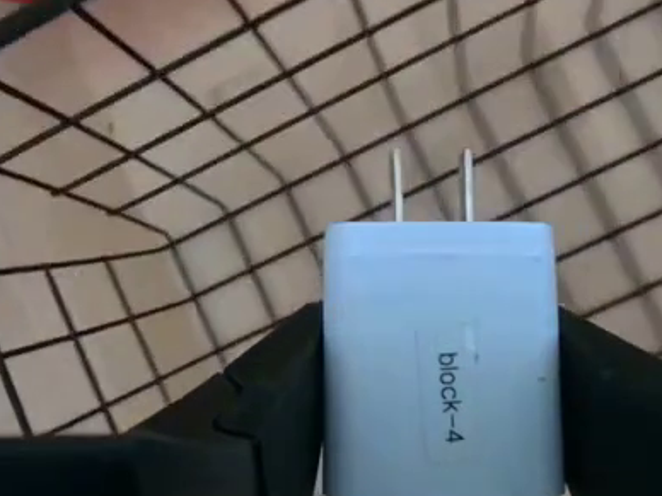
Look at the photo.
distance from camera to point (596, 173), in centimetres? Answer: 21.1 centimetres
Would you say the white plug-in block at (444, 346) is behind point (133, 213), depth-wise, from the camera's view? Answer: no
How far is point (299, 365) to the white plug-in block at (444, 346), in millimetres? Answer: 22 millimetres
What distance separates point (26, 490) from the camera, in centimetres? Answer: 3.8 centimetres
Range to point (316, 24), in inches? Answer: 9.1 inches
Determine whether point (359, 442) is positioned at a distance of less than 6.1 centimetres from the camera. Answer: no
